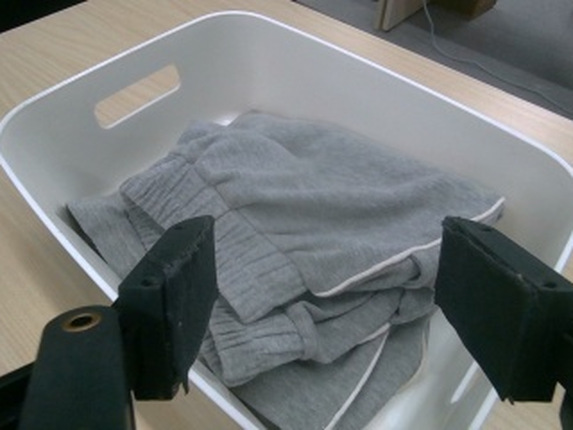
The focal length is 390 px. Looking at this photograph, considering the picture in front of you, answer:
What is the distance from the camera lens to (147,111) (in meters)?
0.291

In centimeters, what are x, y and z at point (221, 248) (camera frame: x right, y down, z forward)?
(-3.9, 2.0, 23.6)

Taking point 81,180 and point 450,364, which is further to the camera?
point 81,180

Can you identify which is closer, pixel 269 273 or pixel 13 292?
pixel 269 273

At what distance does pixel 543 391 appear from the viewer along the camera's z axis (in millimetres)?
71

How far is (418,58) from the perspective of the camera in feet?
1.404

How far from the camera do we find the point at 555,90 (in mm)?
1532

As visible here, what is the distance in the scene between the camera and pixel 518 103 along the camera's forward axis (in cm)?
38.6

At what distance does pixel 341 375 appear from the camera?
8.11 inches

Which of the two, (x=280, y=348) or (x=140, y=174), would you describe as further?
(x=140, y=174)

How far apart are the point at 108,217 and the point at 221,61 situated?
15.3cm

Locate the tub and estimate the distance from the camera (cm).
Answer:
(47,117), 23.7 cm

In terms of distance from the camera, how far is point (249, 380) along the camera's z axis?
0.204 m

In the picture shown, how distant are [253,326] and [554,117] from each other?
36.1cm

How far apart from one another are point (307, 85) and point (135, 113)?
0.426 ft

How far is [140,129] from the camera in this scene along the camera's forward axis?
0.963ft

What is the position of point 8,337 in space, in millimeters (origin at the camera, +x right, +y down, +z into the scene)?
(-173, 76, 241)

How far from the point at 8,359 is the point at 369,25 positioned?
1.946 meters

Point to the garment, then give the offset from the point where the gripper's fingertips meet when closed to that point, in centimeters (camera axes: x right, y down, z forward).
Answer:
(333, 205), offset (1.8, -1.4, 11.9)
